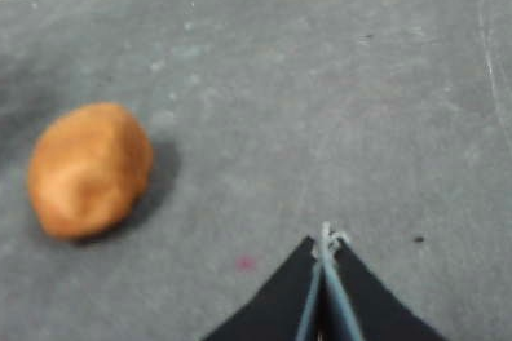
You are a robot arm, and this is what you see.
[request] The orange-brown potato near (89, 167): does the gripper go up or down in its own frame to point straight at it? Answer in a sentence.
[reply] The gripper should go down.
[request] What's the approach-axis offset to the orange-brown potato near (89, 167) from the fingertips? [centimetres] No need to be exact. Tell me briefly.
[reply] Looks like 16 cm.
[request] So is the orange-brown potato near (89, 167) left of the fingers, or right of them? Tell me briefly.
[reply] Should be left.
